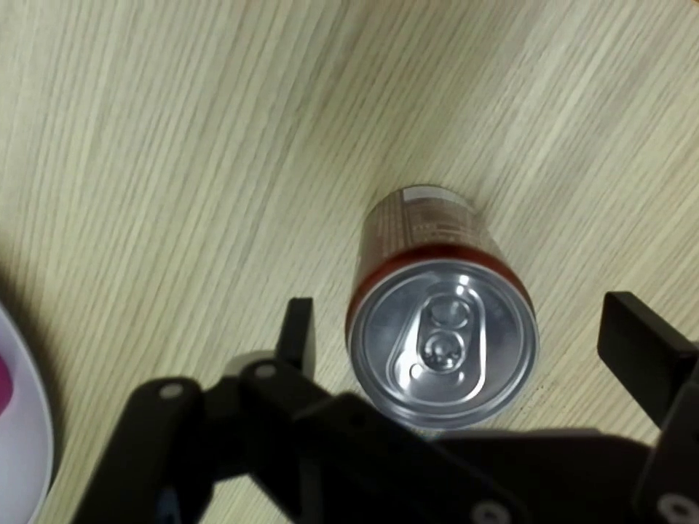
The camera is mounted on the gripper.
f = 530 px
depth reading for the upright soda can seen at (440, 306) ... 149 millimetres
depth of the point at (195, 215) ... 252 millimetres
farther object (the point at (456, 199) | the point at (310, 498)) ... the point at (456, 199)
